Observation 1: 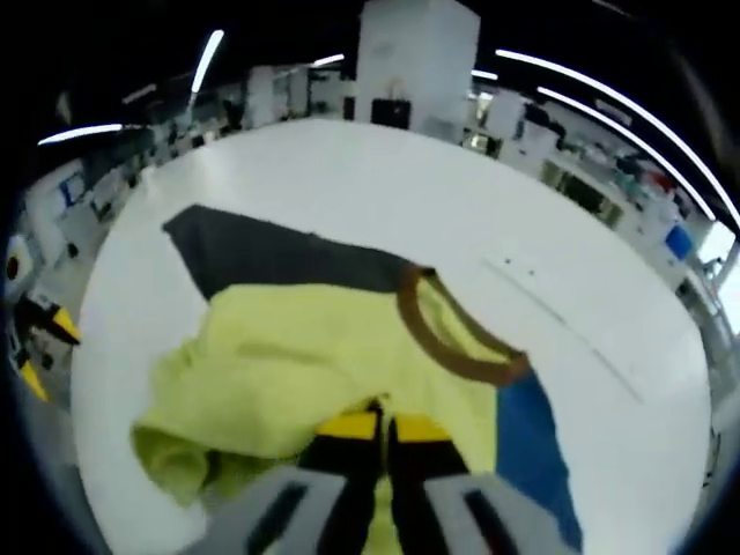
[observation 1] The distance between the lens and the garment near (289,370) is 13.1cm.
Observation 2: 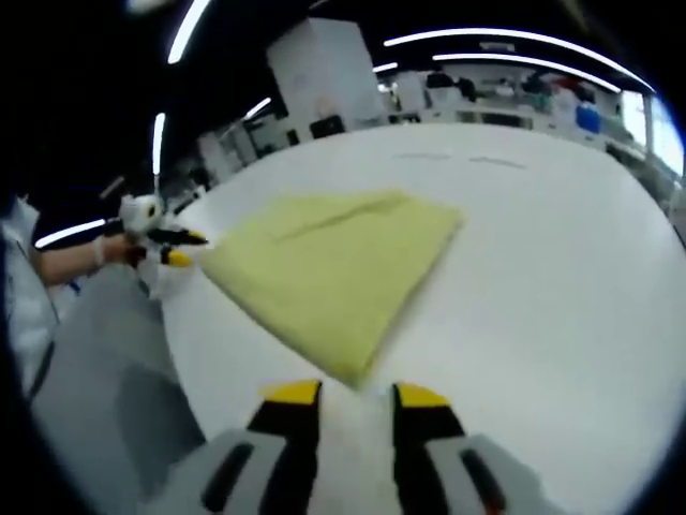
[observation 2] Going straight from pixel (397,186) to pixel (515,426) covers 34.2cm.
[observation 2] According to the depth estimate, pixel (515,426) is 7.8cm from the camera.
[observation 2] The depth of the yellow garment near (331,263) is 22.1cm.
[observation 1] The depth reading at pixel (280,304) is 20.4cm.
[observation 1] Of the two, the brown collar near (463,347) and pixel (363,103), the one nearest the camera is the brown collar near (463,347).
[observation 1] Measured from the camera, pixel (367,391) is 13.3cm away.
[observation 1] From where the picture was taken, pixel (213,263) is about 23.9cm away.
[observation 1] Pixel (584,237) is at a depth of 39.3cm.
